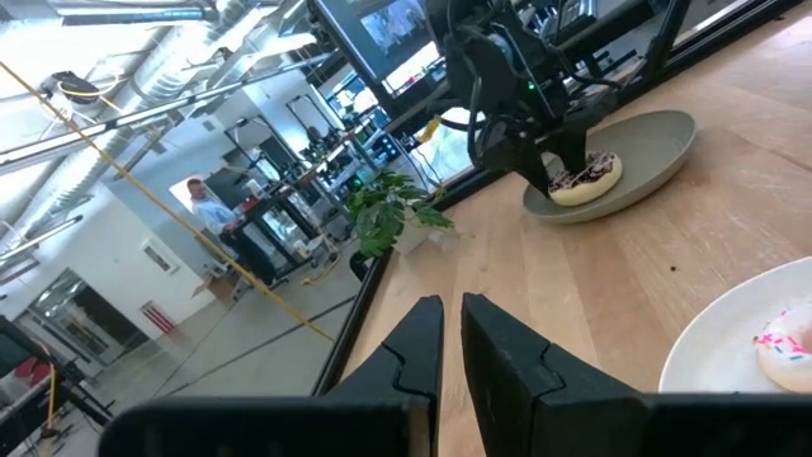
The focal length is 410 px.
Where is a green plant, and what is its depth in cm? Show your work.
Pixel: (382, 201)
Endpoints: (356, 223), (428, 195)
Apparent span = √((428 − 356)² + (223 − 195)²) = 77 px
True span ≈ 12.3 cm
Depth = focal length × true span ÷ apparent span = 410 × 12.3 ÷ 77 = 65.5 cm
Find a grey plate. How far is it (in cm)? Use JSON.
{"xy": [650, 139], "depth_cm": 45.5}
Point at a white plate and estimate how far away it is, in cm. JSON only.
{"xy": [712, 366], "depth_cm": 22.5}
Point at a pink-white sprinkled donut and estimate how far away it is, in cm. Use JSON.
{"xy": [782, 342], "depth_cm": 20.2}
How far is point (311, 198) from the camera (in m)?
3.835
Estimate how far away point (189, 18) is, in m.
3.262
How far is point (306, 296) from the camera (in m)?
3.340
